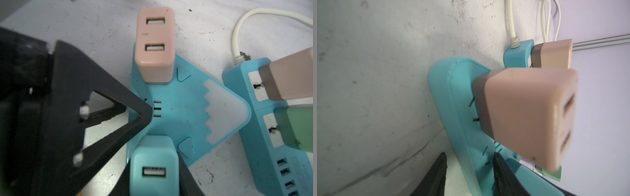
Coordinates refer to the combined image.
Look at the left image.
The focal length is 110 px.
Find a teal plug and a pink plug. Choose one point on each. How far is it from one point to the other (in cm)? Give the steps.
Teal plug: at (152, 159), depth ~ 6.0 cm
Pink plug: at (155, 42), depth ~ 6.9 cm
Difference across the image ~ 6.4 cm
Depth difference = 6.9 - 6.0 = 0.9 cm
Straight-line distance = sqrt(difference across the image**2 + depth difference**2) = sqrt(6.4**2 + 0.9**2) = 6.5 cm
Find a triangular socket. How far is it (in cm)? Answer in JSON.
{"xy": [178, 110], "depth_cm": 10.5}
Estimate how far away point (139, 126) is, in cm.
9.1
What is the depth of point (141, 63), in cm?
6.9
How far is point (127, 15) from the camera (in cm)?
15.9
